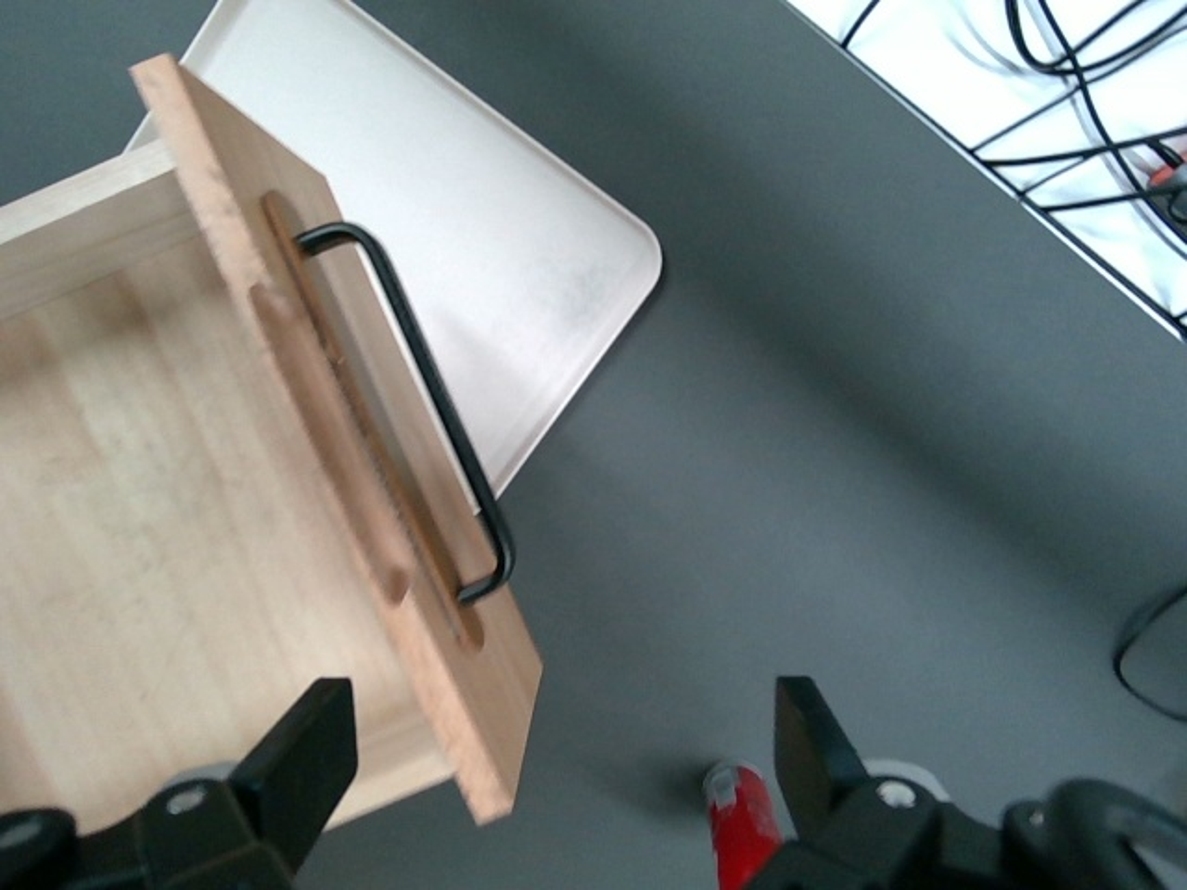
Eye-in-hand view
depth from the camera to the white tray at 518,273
about 21.4 inches
